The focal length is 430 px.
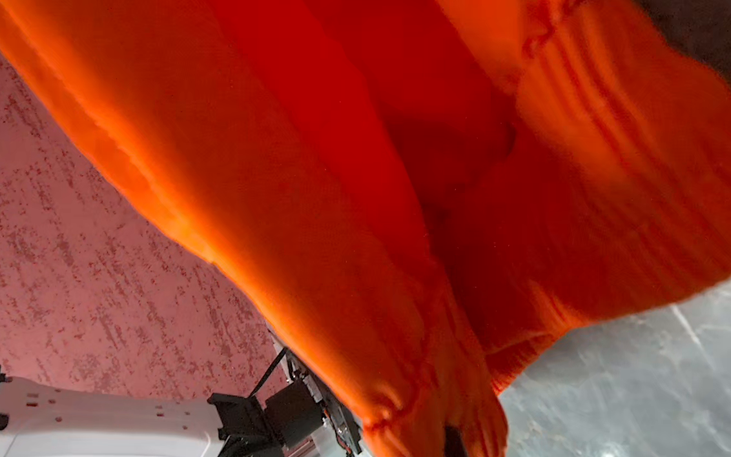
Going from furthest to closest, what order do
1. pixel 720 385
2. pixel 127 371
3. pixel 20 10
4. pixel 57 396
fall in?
pixel 127 371, pixel 57 396, pixel 720 385, pixel 20 10

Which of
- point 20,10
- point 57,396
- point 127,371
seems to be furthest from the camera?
point 127,371

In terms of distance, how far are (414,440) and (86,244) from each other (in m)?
0.802

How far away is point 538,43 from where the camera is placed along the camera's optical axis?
0.072 m

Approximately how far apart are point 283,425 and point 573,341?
1.459 ft

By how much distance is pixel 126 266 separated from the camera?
2.524 ft

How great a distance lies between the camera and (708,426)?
0.107 meters

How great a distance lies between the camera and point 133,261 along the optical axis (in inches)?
30.43

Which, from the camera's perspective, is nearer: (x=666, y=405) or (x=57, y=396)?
(x=666, y=405)

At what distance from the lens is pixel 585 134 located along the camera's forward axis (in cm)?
7.2

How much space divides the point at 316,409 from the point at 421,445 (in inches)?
19.59

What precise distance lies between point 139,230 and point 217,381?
0.940 feet

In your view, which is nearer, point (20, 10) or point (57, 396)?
point (20, 10)

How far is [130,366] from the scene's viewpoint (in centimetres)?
78.1

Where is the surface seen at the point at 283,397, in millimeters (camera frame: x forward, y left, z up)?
(540, 93, -187)

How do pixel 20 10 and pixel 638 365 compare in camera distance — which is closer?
pixel 20 10

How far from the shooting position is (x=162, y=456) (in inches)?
17.56

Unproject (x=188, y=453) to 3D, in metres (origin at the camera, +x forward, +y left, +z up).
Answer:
(0.458, 0.169, -0.205)

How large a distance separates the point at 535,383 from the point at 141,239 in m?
0.748

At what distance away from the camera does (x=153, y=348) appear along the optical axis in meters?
0.792

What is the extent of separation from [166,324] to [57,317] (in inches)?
5.84

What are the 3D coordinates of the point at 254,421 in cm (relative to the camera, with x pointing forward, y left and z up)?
(49.9, 11.7, -19.5)

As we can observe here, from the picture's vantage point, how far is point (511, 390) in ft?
0.611
